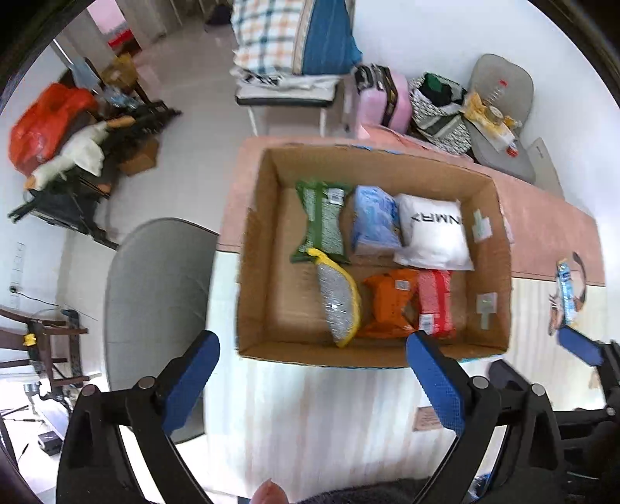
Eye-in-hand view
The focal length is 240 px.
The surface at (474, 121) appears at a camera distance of 736 mm.
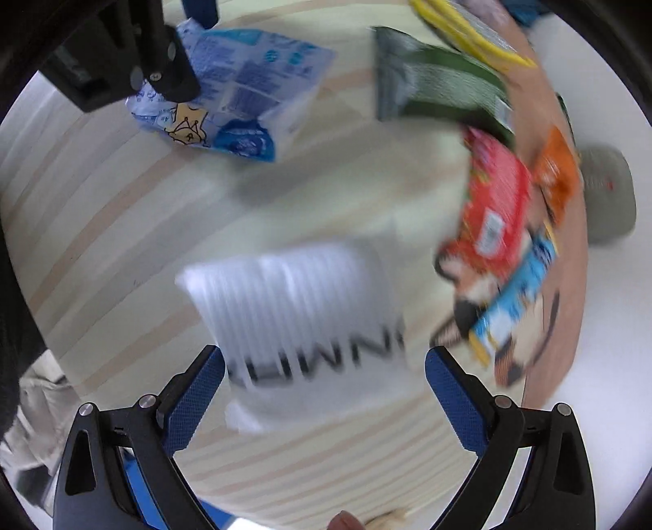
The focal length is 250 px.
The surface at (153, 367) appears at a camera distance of 117 mm.
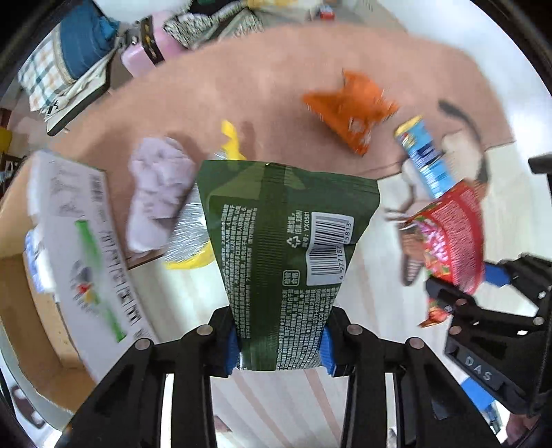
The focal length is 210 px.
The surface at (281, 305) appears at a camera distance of 85 mm.
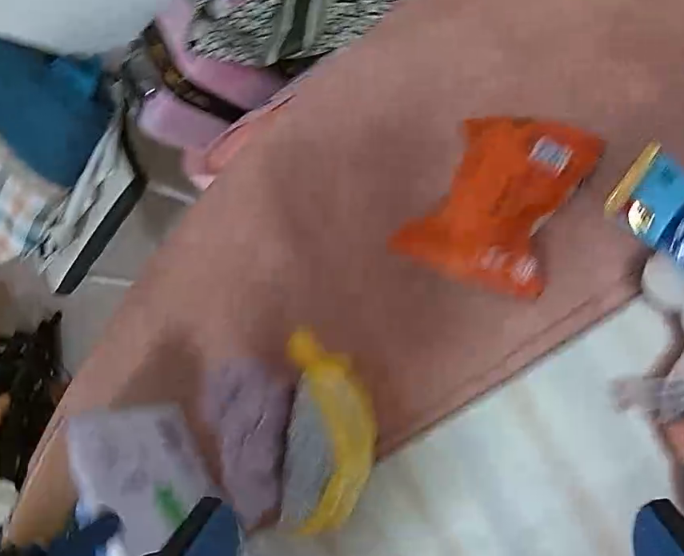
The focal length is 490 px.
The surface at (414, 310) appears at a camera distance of 289 mm.
